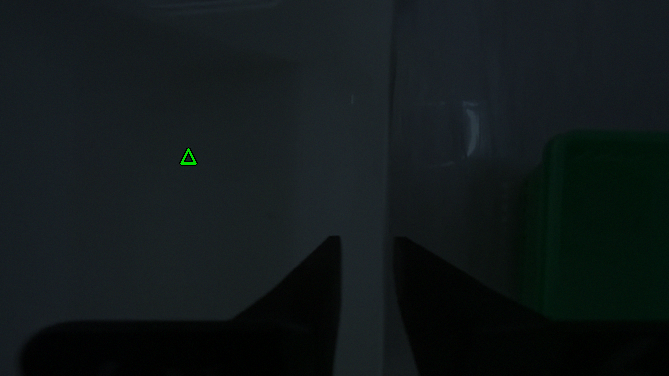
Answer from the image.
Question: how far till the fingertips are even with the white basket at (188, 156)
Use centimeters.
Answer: 15.1 centimetres

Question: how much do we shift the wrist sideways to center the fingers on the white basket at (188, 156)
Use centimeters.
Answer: Left by 12.3 centimetres

